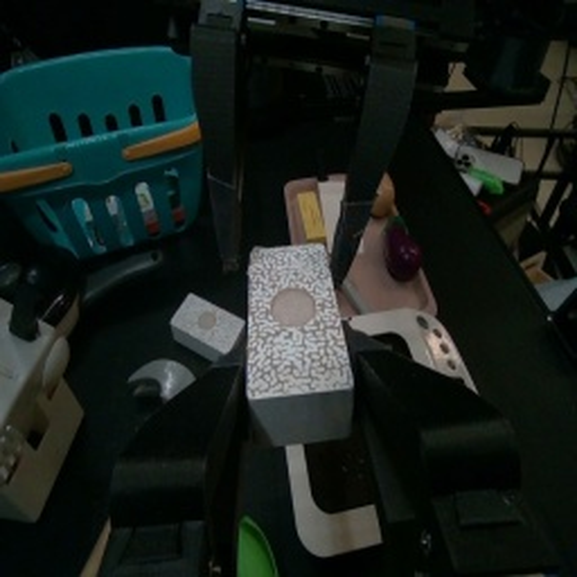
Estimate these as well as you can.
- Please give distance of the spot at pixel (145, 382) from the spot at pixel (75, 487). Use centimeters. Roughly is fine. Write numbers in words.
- Nine centimetres.
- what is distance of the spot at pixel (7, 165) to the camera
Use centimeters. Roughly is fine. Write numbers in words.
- Thirty-seven centimetres.
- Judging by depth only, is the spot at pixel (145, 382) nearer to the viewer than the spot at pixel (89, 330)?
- Yes.
